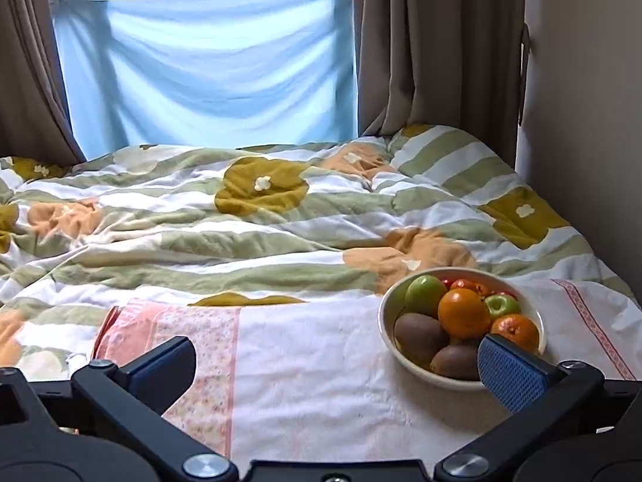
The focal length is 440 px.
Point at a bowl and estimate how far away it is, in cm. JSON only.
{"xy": [394, 302], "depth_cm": 53.0}
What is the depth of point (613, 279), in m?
0.804
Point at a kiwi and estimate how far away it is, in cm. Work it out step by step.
Location: (420, 337)
Endpoints: (403, 354), (433, 318)
Apparent span = sqrt((433 - 403)**2 + (354 - 318)**2) = 47 px
Actual span ~ 5.1 cm
Depth = focal length * actual span / apparent span = 440 * 5.1 / 47 = 47.7 cm
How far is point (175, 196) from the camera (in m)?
1.171
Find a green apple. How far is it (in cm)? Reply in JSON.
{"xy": [423, 294], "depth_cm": 50.9}
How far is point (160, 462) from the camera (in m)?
0.062
